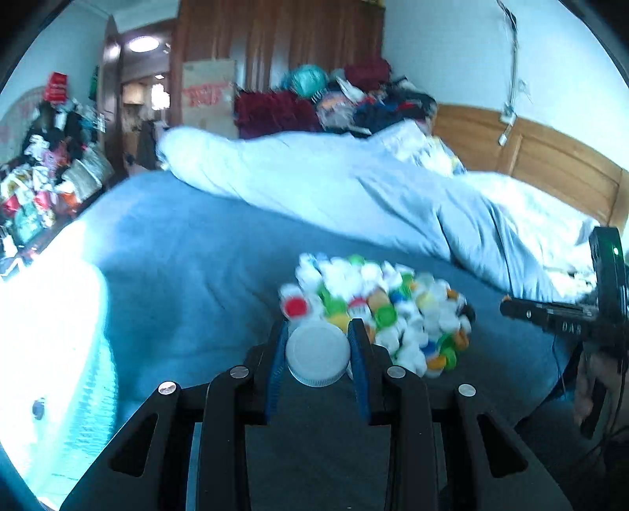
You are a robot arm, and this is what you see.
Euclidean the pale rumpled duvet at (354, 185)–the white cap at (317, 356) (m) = 0.643
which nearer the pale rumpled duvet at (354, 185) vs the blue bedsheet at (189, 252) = blue bedsheet
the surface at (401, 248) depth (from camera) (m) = 0.527
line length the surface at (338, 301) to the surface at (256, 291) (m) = 0.135
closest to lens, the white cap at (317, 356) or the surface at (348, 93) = white cap at (317, 356)
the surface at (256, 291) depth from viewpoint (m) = 0.372
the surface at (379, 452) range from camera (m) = 0.184
